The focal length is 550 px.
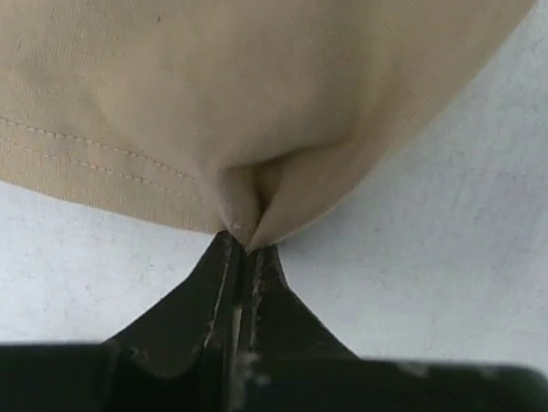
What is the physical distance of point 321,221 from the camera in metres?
0.143

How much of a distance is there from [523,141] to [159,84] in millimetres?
82

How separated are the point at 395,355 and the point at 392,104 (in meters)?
0.084

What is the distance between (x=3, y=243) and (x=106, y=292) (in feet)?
0.119

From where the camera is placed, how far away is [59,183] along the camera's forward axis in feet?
0.492

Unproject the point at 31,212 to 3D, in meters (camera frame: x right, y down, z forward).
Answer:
(-0.073, 0.002, 0.163)

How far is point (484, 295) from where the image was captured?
0.484 ft

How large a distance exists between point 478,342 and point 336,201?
64mm

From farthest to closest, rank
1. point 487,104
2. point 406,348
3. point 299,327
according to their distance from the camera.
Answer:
point 406,348 → point 487,104 → point 299,327

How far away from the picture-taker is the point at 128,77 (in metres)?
0.126

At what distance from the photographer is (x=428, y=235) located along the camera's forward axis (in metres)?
0.139

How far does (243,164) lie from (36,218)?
73 mm

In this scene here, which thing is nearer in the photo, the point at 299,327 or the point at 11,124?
the point at 299,327

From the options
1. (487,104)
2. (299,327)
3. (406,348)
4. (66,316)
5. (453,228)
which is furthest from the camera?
(66,316)

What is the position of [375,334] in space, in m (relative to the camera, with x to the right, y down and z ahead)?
(0.030, 0.038, 0.164)

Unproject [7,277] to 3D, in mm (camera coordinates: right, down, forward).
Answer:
(-90, 24, 183)

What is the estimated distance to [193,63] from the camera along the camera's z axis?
0.396ft

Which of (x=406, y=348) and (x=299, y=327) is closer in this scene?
(x=299, y=327)

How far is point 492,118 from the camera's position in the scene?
118 millimetres

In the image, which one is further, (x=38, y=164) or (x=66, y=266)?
(x=66, y=266)

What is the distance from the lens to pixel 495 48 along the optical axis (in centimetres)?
10.8

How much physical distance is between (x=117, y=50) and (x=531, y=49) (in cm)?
8.8

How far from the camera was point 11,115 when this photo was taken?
0.139m
